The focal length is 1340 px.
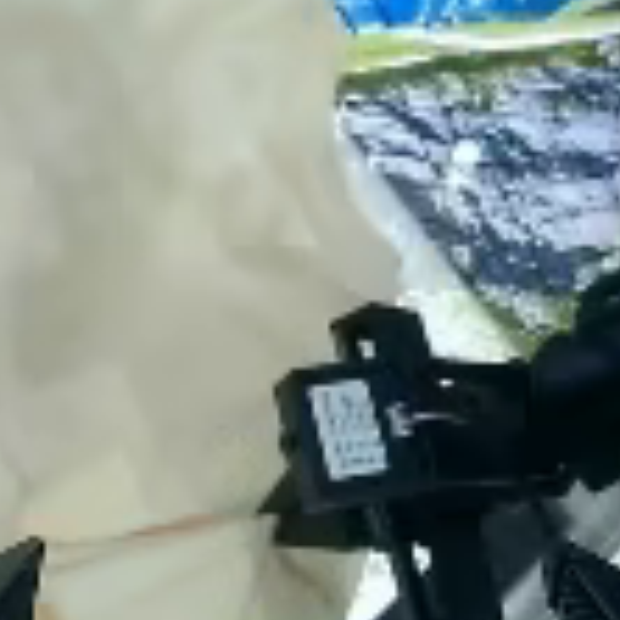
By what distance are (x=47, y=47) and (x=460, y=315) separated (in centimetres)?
24.7

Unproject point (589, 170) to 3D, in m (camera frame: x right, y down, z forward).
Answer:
(0.159, -0.080, 0.776)

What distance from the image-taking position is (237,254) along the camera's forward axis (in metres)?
0.643

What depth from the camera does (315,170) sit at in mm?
686

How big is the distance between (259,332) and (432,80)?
0.199 m

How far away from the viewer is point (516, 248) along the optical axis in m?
0.730

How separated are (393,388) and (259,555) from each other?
0.131 meters

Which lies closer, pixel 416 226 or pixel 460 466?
pixel 460 466

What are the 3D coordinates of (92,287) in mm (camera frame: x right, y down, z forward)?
(-98, -10, 601)

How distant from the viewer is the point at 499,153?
749 mm

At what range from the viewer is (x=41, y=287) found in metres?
0.588

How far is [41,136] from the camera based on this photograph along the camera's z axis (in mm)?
623

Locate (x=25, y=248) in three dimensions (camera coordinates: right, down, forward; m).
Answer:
(-0.126, -0.027, 0.592)

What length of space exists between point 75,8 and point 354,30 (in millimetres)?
158

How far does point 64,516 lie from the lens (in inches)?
22.10

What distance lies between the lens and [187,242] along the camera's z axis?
0.634m

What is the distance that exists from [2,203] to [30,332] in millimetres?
63

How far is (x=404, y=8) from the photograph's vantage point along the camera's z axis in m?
0.758

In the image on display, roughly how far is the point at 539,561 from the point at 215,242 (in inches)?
8.96
